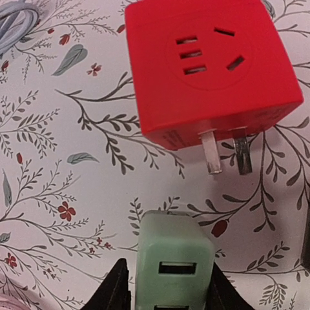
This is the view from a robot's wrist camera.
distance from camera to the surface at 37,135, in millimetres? 154 millimetres
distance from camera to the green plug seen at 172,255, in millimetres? 68 millimetres
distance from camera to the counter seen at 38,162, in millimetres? 152 millimetres
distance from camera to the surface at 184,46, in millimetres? 71 millimetres
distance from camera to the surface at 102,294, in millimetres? 64 millimetres
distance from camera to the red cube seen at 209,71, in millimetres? 68 millimetres
